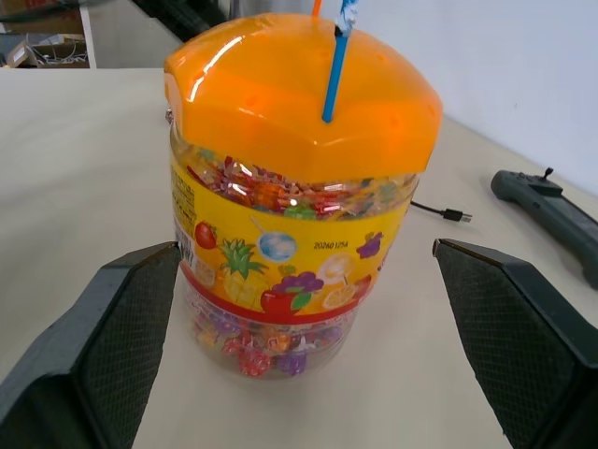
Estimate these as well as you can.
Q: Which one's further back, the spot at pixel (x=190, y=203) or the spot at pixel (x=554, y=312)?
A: The spot at pixel (x=190, y=203).
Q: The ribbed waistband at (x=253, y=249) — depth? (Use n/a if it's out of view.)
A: n/a
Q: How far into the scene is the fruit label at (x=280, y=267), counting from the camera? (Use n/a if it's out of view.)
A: About 6.4 inches.
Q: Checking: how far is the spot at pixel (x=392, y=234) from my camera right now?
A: About 7.1 inches.
